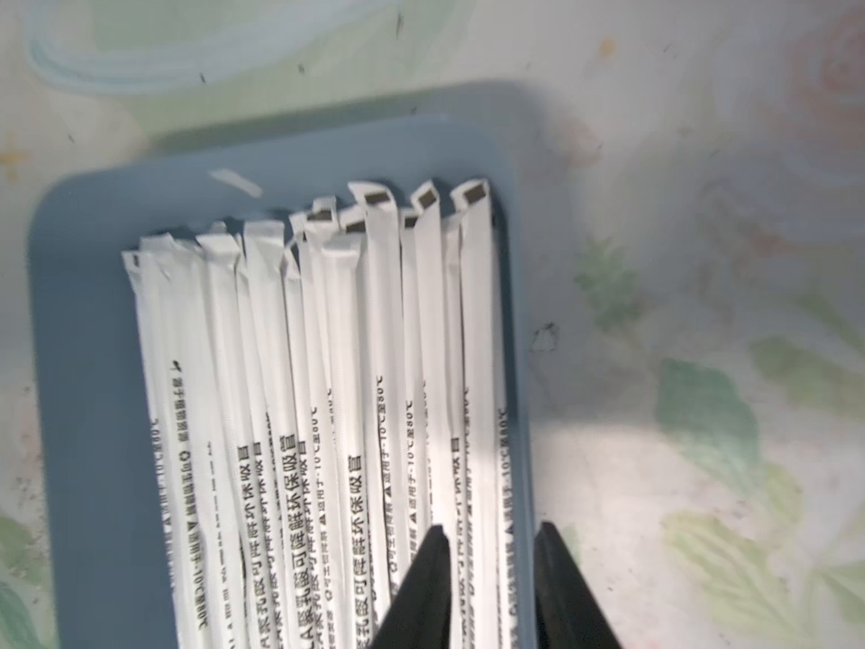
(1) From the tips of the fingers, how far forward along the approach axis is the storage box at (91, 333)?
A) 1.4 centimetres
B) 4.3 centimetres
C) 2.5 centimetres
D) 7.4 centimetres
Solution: D) 7.4 centimetres
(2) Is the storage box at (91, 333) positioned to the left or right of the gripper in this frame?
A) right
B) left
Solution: B) left
